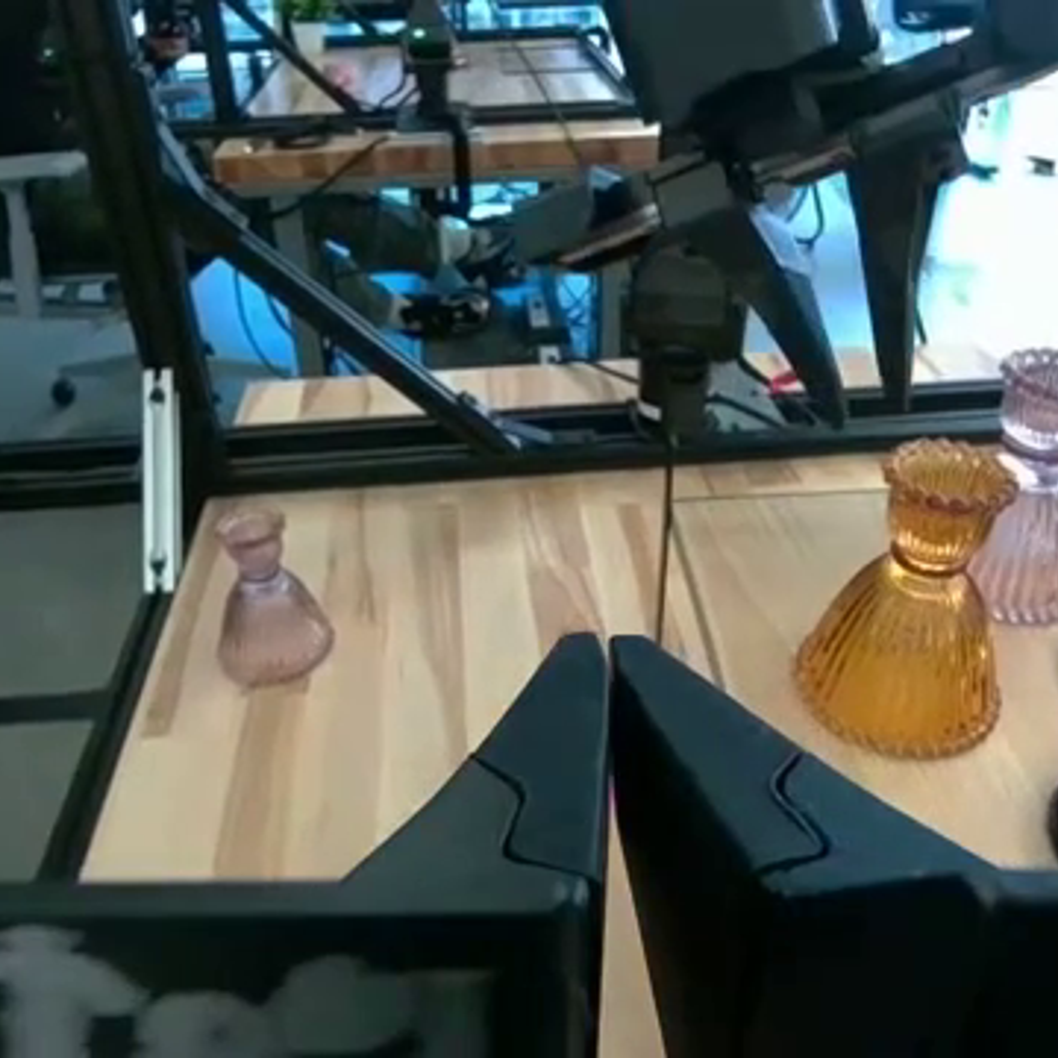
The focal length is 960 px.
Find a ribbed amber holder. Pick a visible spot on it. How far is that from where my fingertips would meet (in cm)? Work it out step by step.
Where the fingertips would meet: pixel (626, 685), depth: about 10.9 cm
Ribbed amber holder: pixel (894, 671), depth: about 31.9 cm
Forward = object depth - fingertip depth = 31.9 - 10.9 = 21.0 cm
Right of the fingertips: about 11.0 cm
Down from the fingertips: about 3.1 cm
Total distance = sqrt(forward^2 + right^2 + down^2) = sqrt(21.0^2 + 11.0^2 + 3.1^2) = 23.9 cm
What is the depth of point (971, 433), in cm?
74.9
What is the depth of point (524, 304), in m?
2.46
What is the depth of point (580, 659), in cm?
9.7
